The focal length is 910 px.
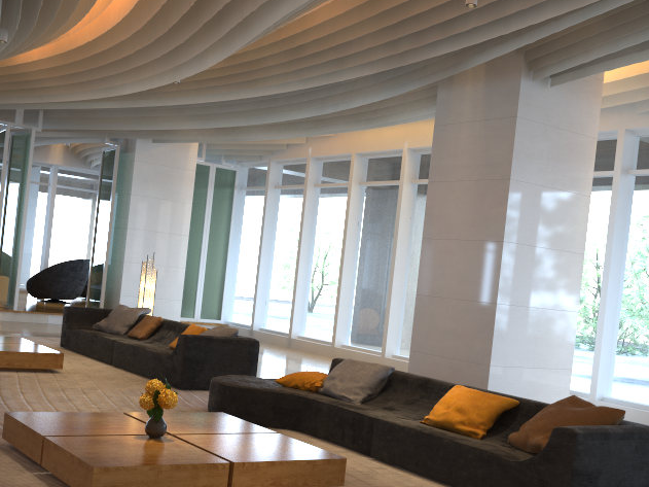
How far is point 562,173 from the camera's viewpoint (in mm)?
9521

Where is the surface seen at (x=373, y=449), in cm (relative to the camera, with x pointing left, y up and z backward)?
(-37, -152, -668)

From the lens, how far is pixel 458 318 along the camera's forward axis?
9467mm

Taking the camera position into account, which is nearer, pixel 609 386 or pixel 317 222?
pixel 609 386

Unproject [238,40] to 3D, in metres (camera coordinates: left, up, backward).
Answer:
(0.86, 2.02, -9.28)

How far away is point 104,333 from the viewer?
12.0 metres

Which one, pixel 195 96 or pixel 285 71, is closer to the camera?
pixel 285 71

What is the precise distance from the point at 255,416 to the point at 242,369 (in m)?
2.17

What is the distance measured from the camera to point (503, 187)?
9153 millimetres

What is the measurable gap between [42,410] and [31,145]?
9.80 meters

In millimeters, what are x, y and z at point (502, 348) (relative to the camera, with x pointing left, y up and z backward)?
(-1793, -1057, -9101)

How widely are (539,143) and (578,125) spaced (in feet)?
2.07

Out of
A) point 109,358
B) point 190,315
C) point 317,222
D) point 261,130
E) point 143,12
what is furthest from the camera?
point 190,315

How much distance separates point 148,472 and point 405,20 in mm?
5383

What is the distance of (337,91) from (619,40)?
453 centimetres

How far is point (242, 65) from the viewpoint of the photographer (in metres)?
11.4

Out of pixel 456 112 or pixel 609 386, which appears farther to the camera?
pixel 609 386

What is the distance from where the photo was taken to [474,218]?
9.44 meters

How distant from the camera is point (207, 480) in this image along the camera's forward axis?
196 inches

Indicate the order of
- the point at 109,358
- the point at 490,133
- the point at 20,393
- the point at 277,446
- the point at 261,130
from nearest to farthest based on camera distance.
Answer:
the point at 277,446, the point at 20,393, the point at 490,133, the point at 109,358, the point at 261,130

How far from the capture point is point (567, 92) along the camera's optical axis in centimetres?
952

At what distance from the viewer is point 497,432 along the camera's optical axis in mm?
6435

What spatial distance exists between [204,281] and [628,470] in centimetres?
1366
